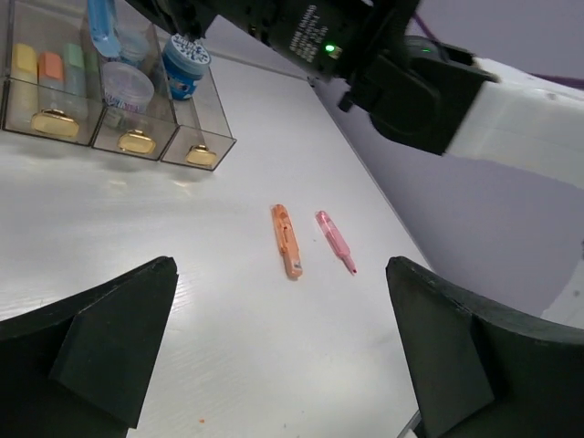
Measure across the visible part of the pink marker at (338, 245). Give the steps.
True size ≈ 11.3 cm
Endpoints: (318, 213), (355, 272)
Size in the image = √((355 - 318)² + (272 - 213)²) = 70 px
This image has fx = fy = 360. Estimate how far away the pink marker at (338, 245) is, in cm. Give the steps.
Depth = focal length · true size / size in the image = 360 · 11.3 / 70 = 58.1 cm
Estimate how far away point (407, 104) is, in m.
0.215
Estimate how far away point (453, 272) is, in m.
0.791
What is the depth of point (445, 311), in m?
0.094
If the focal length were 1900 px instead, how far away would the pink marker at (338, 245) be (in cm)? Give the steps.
Depth = focal length · true size / size in the image = 1900 · 11.3 / 70 = 306.7 cm
